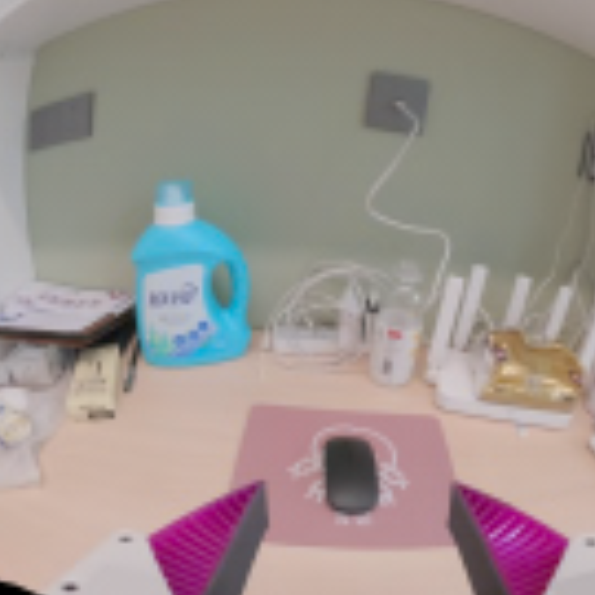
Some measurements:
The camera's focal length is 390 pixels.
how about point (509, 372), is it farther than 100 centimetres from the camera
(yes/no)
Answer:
No
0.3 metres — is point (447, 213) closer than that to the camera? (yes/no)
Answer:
No
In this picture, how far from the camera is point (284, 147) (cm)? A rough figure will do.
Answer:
57 centimetres, roughly.
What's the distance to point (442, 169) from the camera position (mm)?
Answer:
It's about 553 millimetres away.
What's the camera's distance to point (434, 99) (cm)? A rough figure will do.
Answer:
Its depth is about 51 centimetres.
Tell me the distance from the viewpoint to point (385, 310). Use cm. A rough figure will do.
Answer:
It's 53 centimetres away.
